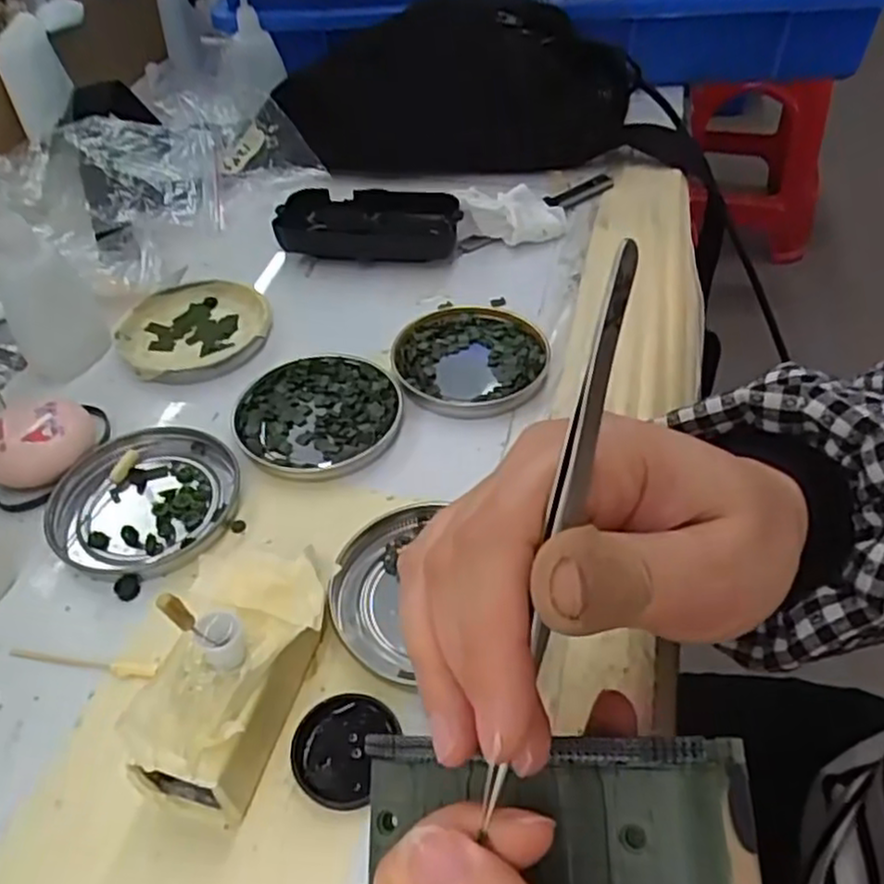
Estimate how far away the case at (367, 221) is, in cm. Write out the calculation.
Edges: (272, 221), (456, 227)
True size ≈ 11.4 cm
Apparent size = sqrt((456 - 272)^2 + (227 - 221)^2) = 184 px
Focal length ≈ 740 px
Distance = focal length * true size / apparent size = 740 * 11.4 / 184 = 45.8 cm
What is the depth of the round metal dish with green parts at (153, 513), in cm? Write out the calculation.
Edges: (46, 505), (238, 505)
True size ≈ 8.4 cm
Apparent size = 238 - 46 = 192 px
Distance = focal length * true size / apparent size = 740 * 8.4 / 192 = 32.4 cm
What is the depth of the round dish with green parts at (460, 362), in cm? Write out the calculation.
Edges: (390, 360), (549, 360)
True size ≈ 8.2 cm
Apparent size = 549 - 390 = 159 px
Distance = focal length * true size / apparent size = 740 * 8.2 / 159 = 38.2 cm
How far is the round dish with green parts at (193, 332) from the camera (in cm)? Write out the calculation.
Edges: (116, 348), (272, 310)
True size ≈ 8.8 cm
Apparent size = sqrt((272 - 116)^2 + (348 - 310)^2) = 161 px
Distance = focal length * true size / apparent size = 740 * 8.8 / 161 = 40.4 cm
